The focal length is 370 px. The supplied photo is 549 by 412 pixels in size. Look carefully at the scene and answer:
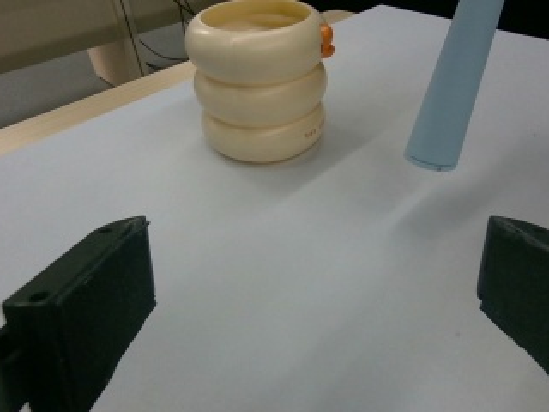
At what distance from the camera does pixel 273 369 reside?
0.597 feet

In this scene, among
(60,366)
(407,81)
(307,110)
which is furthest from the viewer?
(407,81)

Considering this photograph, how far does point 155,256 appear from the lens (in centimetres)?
23.7

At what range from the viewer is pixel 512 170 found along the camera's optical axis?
28.3 centimetres

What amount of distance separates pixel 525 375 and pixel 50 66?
92.74 inches

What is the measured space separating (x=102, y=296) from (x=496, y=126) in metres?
0.359

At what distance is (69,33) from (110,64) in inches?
8.77

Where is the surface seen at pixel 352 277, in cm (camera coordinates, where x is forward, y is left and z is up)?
(21.9, -4.6, -4.2)

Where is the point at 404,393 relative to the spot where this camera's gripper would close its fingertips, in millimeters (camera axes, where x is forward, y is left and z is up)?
(58, -47, -80)

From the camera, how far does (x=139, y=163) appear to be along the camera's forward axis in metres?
0.309

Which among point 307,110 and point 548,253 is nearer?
point 548,253

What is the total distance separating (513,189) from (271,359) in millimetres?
215

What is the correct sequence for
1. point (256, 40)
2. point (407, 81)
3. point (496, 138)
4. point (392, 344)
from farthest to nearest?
point (407, 81), point (496, 138), point (256, 40), point (392, 344)

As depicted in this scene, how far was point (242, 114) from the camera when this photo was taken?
263 millimetres

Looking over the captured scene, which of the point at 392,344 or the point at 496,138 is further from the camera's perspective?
the point at 496,138

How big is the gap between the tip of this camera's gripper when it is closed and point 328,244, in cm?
12.8

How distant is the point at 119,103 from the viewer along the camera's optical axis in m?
0.428

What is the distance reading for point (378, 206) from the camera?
26.1 centimetres

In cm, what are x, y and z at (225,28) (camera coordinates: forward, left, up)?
(29.1, 3.8, 13.8)

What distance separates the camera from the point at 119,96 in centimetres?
44.3

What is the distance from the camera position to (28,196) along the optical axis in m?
0.284

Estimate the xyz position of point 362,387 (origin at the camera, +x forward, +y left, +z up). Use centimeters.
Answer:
(17.4, -4.2, -8.5)

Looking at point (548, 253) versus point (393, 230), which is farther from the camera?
point (393, 230)

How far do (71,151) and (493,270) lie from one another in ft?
1.096

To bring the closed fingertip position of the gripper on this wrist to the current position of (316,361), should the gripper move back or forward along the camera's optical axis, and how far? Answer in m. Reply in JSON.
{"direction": "forward", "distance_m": 0.071}

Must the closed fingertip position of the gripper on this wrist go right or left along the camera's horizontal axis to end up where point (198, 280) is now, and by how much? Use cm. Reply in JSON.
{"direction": "left", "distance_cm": 5.8}

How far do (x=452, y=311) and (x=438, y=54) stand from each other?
36.3cm
